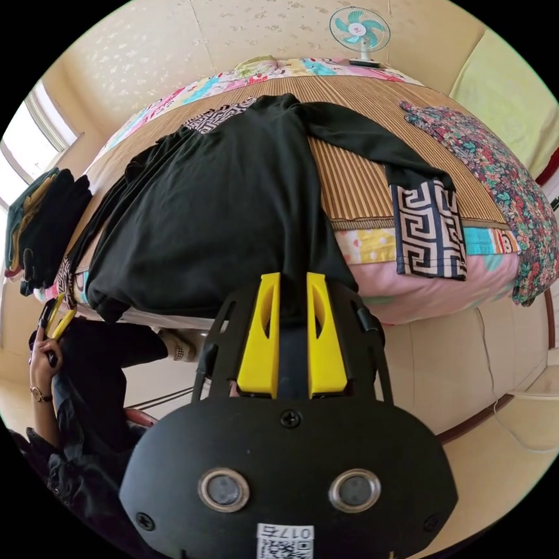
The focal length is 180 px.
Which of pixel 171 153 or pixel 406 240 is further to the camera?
pixel 171 153

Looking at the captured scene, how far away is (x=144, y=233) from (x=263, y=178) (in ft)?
0.712

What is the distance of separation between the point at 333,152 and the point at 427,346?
104.8 centimetres

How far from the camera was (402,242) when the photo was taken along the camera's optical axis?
0.623 feet

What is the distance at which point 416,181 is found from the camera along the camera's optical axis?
0.204 metres

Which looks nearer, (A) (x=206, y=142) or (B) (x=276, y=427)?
(B) (x=276, y=427)

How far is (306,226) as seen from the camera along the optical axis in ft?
0.693

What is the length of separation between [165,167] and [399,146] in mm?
489

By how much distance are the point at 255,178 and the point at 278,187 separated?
0.044 meters

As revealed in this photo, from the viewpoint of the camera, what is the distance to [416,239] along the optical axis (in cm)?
19.1

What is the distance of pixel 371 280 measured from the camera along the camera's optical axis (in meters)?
0.208

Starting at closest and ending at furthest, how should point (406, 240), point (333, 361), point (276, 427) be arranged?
point (276, 427) < point (333, 361) < point (406, 240)

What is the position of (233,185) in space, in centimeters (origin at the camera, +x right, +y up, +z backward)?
(-7.2, 14.4, -25.4)

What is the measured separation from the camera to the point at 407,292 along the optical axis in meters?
0.216

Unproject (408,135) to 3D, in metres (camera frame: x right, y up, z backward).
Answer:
(0.298, 0.342, -0.274)

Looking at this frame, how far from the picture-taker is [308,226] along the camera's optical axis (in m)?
0.211

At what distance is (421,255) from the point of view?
0.622ft
